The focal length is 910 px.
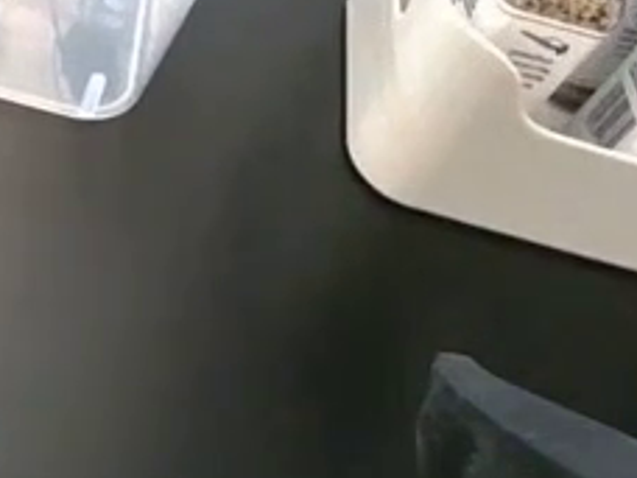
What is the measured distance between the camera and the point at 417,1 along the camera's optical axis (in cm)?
30.8

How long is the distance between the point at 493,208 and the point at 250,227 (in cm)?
8.8

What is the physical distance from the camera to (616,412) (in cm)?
34.0

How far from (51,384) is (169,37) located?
11.5 cm

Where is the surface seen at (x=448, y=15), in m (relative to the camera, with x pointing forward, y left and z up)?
(0.287, -0.037, 0.067)

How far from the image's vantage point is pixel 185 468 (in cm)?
25.7

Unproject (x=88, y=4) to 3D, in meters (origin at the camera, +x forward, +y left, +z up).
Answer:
(0.258, 0.067, 0.069)

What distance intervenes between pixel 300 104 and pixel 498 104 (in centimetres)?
9.0

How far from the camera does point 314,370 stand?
0.29m

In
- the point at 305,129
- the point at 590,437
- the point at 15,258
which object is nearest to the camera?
the point at 590,437

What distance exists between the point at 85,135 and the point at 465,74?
12.5 cm

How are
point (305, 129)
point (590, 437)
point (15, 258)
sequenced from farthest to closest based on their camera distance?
point (305, 129) → point (15, 258) → point (590, 437)

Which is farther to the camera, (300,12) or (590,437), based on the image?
(300,12)

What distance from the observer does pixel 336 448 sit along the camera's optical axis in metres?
0.28

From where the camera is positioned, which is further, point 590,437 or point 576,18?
point 576,18

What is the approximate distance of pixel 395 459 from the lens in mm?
290

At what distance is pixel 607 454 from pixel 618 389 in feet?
0.90

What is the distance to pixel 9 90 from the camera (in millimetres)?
294

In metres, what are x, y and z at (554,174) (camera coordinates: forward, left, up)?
(0.323, -0.075, 0.021)

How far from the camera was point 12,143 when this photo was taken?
29.1 cm

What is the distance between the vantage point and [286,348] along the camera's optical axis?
0.29m
